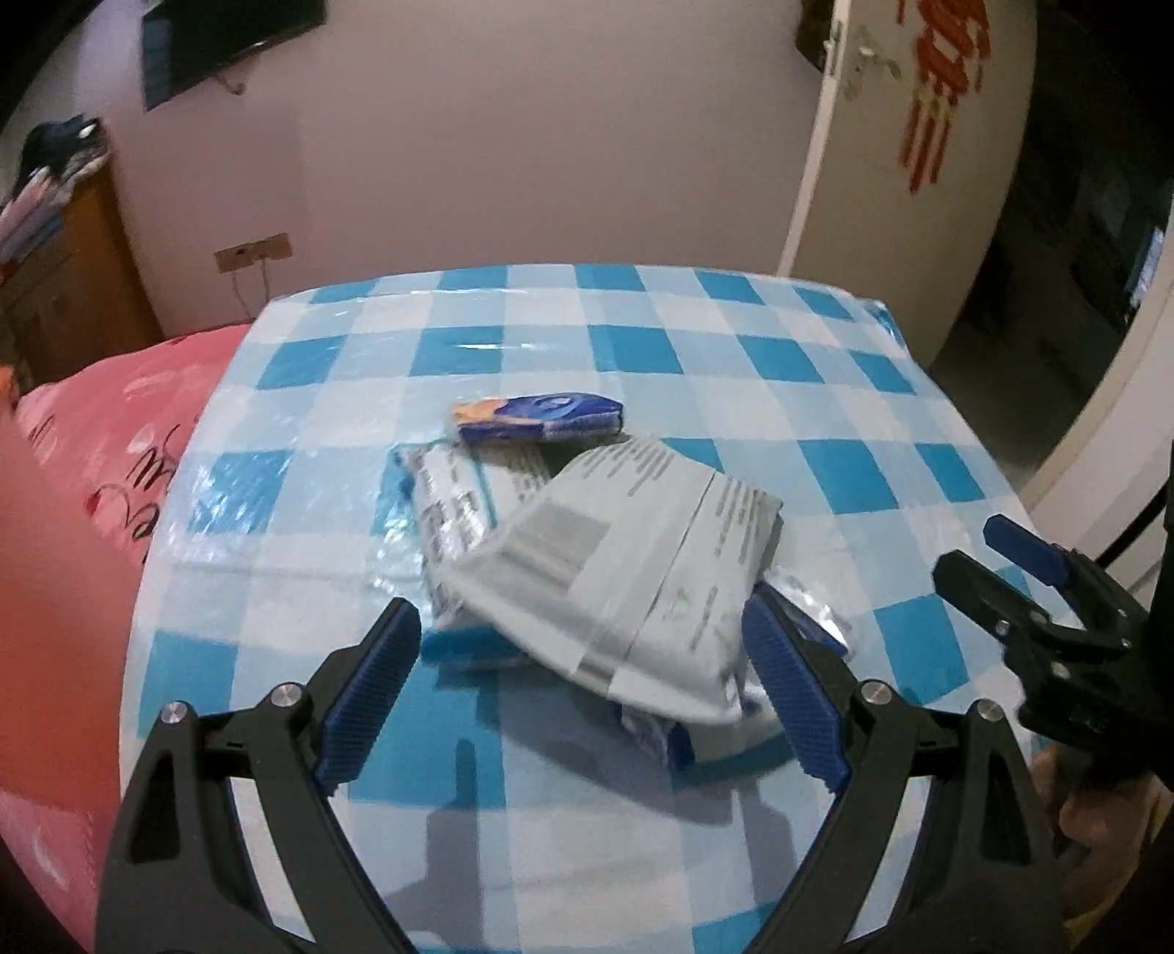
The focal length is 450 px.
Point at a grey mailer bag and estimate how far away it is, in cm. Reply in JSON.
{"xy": [624, 573], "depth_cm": 12.7}
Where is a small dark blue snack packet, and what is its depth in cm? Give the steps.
Pixel: (540, 419)
Endpoints: (450, 423), (623, 414)
Size in the image = √((623 - 450)² + (423 - 414)²) = 173 px
Real size ≈ 7.4 cm
Distance from the camera = focal length × real size / size in the image = 450 × 7.4 / 173 = 19.2 cm
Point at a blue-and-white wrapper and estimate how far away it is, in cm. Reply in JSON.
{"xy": [654, 734], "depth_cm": 12.2}
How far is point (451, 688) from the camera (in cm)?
14.4
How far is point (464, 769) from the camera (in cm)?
12.6
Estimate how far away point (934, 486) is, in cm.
23.3
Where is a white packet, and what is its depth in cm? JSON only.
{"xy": [452, 514], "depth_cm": 15.8}
